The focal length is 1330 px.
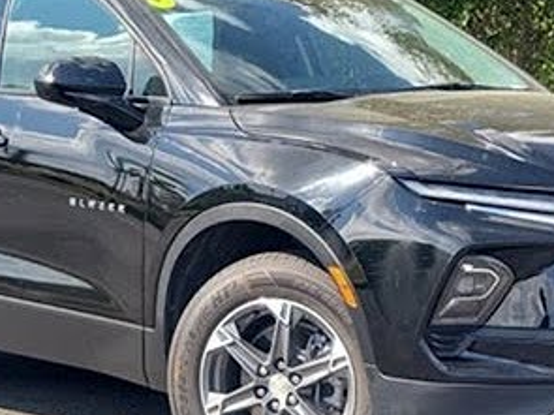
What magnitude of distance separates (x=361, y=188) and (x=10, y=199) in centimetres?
150

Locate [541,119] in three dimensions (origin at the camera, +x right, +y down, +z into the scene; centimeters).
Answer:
(84, -28, 424)

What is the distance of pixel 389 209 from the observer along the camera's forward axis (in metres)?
3.83

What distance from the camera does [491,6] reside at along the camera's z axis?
367 inches

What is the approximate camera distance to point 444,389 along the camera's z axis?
3.77 metres

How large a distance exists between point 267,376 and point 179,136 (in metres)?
0.85

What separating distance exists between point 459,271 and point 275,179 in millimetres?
680

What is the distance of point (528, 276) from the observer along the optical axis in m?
3.74

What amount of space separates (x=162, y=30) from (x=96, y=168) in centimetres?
55

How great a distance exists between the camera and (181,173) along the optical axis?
4.33 metres

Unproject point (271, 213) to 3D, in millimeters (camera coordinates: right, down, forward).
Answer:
(-17, 17, 4080)

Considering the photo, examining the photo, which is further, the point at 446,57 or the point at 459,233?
the point at 446,57

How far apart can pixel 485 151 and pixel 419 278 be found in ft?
1.44

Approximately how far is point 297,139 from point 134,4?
1006mm

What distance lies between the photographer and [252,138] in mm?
4234

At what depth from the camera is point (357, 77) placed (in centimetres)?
477

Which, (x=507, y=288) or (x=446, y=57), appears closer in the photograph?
(x=507, y=288)

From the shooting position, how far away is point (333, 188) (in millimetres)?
3959

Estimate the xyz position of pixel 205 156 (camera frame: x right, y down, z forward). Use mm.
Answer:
(-229, -163, 4283)

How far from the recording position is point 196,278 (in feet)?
14.4
